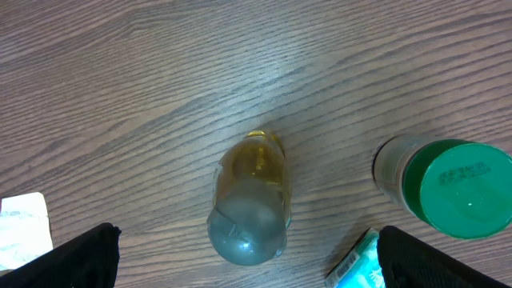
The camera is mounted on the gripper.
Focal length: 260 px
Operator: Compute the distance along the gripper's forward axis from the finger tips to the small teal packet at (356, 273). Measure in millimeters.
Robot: Estimated 96 millimeters.
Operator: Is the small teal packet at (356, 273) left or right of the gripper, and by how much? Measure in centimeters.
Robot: Approximately 9.5 centimeters right.
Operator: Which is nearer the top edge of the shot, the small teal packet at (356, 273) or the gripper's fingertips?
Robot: The gripper's fingertips are nearer the top of the shot than the small teal packet at (356, 273).
